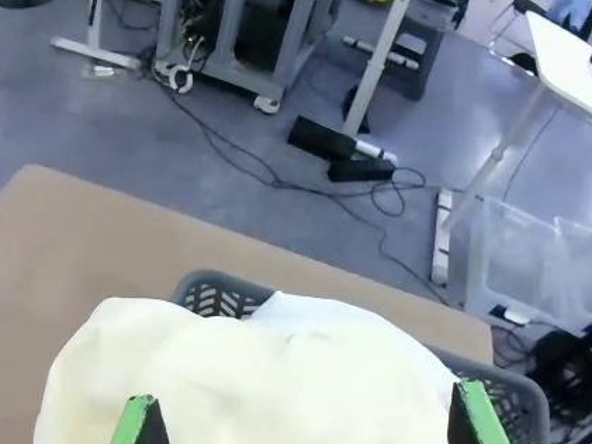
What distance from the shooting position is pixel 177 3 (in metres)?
1.961

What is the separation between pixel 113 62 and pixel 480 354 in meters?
2.150

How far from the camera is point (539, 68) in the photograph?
47.56 inches

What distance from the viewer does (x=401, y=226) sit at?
1.948 meters

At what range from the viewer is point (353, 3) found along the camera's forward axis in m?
3.359

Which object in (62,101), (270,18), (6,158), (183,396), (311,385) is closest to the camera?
(183,396)

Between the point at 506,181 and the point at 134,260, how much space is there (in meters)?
2.221

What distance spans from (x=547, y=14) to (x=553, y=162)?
1.485 m

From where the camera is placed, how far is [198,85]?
2.240 m

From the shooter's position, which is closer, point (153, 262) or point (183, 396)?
point (183, 396)

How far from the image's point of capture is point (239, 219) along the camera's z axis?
5.802ft

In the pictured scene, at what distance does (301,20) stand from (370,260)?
0.959 metres

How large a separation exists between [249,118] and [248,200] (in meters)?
0.489

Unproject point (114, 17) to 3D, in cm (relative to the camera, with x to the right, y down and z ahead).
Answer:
(-98.1, -111.4, 250.2)

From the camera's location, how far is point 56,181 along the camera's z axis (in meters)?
0.558

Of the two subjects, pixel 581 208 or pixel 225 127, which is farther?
pixel 581 208

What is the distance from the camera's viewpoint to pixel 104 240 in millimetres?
520

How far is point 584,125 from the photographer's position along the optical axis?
10.444ft

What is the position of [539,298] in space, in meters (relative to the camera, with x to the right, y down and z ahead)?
(0.949, 0.287, 1.829)

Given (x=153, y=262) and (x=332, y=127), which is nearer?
(x=153, y=262)

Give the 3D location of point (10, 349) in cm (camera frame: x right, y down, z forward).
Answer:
(-26.6, 11.1, 41.2)

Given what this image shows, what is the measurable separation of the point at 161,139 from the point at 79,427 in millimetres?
1835

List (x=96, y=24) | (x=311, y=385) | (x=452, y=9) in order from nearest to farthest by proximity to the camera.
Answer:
(x=311, y=385)
(x=96, y=24)
(x=452, y=9)
